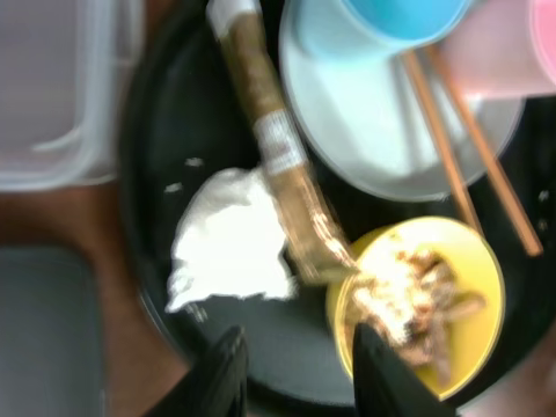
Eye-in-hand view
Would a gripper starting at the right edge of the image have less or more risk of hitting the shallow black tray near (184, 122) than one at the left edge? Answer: Less
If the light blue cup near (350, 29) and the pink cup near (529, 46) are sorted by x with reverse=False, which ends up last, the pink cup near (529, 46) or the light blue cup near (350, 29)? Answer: The pink cup
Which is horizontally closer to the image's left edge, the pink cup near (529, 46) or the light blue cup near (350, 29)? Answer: The light blue cup
